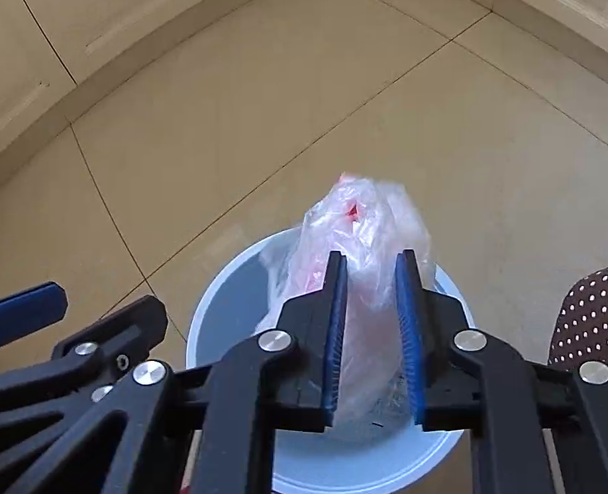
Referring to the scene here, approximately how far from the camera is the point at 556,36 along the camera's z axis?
68.0 cm

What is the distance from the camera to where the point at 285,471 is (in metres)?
0.318

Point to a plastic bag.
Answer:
(366, 228)

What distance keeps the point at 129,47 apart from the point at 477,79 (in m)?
0.778

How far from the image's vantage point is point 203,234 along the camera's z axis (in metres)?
0.682

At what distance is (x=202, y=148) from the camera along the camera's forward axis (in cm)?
74.9

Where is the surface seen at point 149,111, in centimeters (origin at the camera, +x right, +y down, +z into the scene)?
(-34.5, -27.5, 81.2)

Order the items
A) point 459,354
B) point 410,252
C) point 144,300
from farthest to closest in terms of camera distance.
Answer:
1. point 144,300
2. point 410,252
3. point 459,354

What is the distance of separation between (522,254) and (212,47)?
0.793m

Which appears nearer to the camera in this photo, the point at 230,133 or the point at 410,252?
the point at 410,252

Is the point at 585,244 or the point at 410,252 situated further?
the point at 585,244

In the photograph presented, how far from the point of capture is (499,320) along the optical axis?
549mm

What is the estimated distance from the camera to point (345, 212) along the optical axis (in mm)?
134

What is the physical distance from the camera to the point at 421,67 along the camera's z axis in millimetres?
744

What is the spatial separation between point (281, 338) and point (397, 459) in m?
0.319

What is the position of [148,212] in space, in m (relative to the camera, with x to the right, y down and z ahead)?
(-0.287, -0.053, 0.717)

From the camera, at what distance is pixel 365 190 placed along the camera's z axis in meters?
0.138

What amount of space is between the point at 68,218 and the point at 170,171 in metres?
0.251
